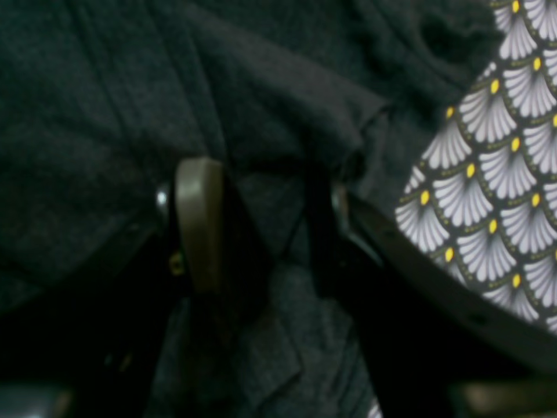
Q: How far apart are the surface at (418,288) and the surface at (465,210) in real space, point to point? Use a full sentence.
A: Going straight from the surface at (418,288) to the surface at (465,210) covers 0.109 m.
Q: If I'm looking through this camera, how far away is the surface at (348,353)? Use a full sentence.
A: The camera is separated from the surface at (348,353) by 0.131 m.
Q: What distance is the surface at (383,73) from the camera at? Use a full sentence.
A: The distance between the lens and the surface at (383,73) is 0.110 m.
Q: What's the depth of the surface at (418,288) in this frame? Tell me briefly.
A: The depth at the surface at (418,288) is 0.062 m.
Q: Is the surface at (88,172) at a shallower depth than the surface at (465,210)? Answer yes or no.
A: Yes.
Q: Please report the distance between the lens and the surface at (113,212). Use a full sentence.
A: The distance between the lens and the surface at (113,212) is 0.097 m.
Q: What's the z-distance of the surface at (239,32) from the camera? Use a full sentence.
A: The surface at (239,32) has a depth from the camera of 0.096 m.
